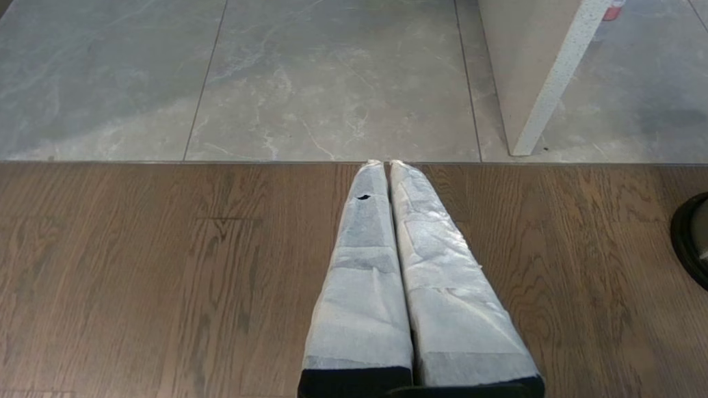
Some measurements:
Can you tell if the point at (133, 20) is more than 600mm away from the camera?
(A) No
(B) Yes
B
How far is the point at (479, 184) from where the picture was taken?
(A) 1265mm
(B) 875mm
B
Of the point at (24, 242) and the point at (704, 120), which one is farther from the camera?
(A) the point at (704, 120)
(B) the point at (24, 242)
A
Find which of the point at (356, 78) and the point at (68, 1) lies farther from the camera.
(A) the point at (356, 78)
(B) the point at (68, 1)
B
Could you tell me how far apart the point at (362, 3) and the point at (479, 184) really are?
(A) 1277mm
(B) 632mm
B
